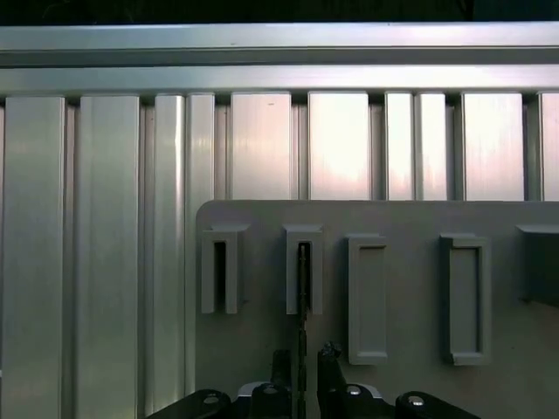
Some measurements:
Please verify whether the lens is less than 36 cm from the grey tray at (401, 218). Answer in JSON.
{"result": true}
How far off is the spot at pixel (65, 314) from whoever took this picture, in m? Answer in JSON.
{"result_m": 0.175}
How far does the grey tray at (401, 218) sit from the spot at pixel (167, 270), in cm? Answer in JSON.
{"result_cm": 11.9}
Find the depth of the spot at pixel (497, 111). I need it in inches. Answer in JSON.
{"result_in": 6.9}
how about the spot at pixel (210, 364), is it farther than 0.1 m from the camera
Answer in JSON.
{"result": true}
